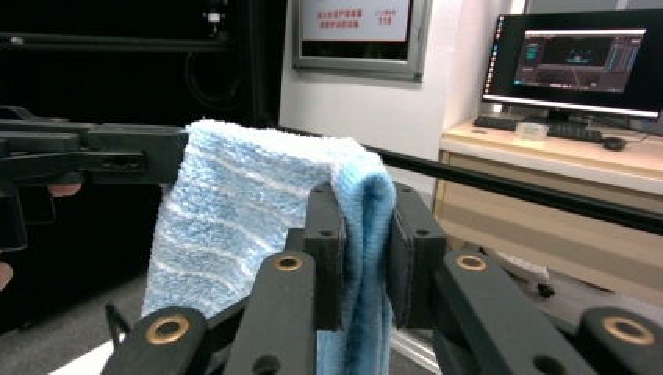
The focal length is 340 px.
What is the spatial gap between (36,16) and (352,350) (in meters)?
1.25

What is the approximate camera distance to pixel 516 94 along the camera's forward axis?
1.43m

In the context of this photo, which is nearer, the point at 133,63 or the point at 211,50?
the point at 133,63

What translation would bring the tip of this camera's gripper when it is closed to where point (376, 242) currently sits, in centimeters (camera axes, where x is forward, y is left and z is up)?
(-2.0, -0.3, -0.9)

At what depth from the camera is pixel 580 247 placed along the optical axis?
1111 millimetres

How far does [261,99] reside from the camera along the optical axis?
1379 mm

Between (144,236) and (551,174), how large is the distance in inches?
63.03

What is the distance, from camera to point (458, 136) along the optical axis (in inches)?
48.59

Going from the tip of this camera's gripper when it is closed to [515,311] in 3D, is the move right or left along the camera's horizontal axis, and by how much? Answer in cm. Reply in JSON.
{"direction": "right", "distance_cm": 2.2}

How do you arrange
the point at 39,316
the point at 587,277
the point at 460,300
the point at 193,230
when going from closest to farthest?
the point at 460,300 → the point at 193,230 → the point at 587,277 → the point at 39,316

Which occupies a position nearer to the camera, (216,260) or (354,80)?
(216,260)

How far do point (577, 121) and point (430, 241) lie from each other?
1.70 m

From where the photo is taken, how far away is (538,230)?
1.18m

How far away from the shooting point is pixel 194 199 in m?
0.15

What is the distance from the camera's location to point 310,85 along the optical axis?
155.5 cm

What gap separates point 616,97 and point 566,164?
46.2 centimetres

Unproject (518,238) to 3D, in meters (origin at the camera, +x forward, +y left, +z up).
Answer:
(1.228, -0.681, -0.186)

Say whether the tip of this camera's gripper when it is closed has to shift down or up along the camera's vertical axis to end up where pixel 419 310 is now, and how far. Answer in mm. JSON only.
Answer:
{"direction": "down", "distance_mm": 22}

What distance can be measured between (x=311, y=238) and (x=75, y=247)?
1567 millimetres

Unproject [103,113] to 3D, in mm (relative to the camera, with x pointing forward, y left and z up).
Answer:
(1132, 761, 248)

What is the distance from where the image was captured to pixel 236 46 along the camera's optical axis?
1328 millimetres

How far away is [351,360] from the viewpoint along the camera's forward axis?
9.8cm

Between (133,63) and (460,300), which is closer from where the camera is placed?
(460,300)

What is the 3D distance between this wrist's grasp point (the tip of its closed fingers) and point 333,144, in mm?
24

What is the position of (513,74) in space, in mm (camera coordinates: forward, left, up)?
(1421, -769, 476)

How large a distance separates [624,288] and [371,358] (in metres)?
1.36

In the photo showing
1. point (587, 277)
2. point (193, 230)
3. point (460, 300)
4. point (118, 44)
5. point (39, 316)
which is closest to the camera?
point (460, 300)
